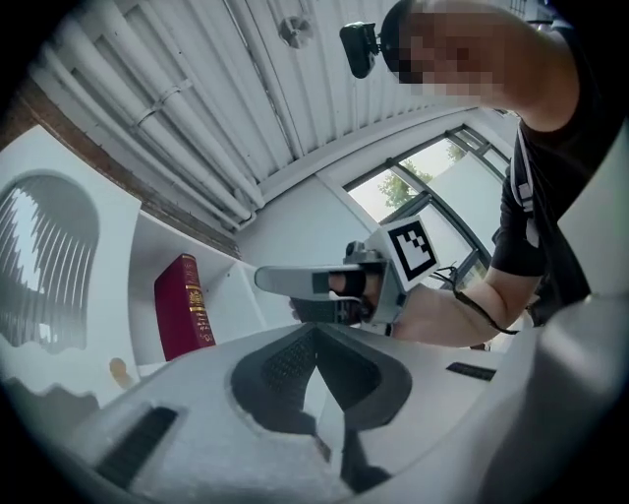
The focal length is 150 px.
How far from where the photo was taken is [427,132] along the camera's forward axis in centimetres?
157.0

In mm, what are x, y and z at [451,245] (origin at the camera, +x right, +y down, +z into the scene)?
(1423, -47, 1221)

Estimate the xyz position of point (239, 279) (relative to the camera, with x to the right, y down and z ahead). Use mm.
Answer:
(-290, 112, 532)

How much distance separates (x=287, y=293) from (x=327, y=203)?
50.35 inches

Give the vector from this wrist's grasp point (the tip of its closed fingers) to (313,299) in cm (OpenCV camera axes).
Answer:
(-0.9, -1.4, 0.5)

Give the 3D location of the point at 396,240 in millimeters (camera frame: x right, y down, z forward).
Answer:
(75, -9, 125)

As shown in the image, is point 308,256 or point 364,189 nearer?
point 308,256

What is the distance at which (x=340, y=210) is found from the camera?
1.251 m

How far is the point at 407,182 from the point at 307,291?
206.7cm

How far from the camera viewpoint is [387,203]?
153.7 centimetres

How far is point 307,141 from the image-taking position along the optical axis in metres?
1.302

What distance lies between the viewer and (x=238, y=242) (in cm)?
135.0

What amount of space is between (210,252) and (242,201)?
0.955 meters

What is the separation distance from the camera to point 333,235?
117.8 centimetres

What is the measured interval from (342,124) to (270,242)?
145.9cm

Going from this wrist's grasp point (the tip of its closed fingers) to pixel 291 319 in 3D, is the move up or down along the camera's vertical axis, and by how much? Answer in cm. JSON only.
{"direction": "down", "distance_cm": 30.0}

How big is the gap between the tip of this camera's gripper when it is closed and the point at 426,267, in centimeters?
10.6

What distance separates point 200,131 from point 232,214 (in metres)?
0.679

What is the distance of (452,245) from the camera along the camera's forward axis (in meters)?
1.219

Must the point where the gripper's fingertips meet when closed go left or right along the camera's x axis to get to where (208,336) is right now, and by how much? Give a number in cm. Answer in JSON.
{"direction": "left", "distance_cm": 25.1}

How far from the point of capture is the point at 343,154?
1392mm

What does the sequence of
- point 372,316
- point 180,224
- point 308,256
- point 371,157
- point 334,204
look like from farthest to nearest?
point 371,157
point 334,204
point 308,256
point 180,224
point 372,316

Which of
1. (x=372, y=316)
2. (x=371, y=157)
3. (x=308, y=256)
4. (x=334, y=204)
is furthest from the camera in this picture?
(x=371, y=157)

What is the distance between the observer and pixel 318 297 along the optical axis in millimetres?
115

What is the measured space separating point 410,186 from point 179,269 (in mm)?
2151

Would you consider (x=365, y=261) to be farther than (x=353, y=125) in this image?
No

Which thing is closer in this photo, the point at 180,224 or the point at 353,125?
the point at 180,224
